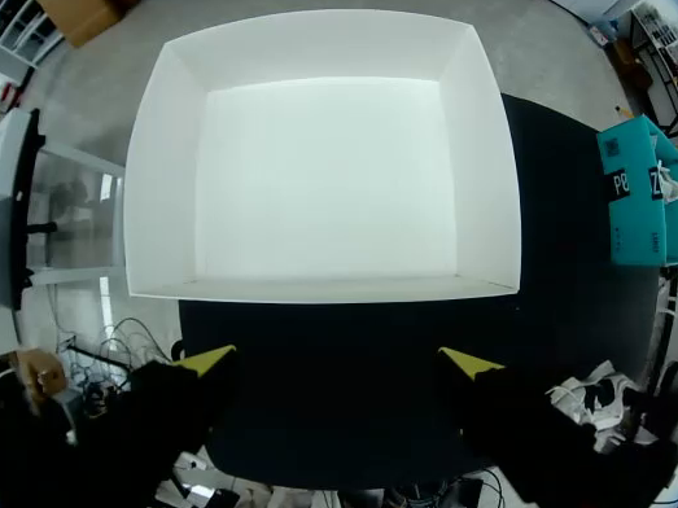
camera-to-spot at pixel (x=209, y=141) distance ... 34.6 cm
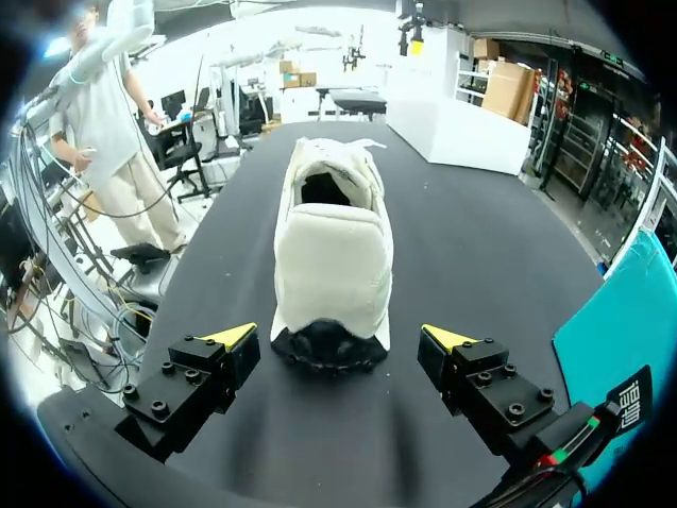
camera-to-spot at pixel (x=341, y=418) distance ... 12.4 cm
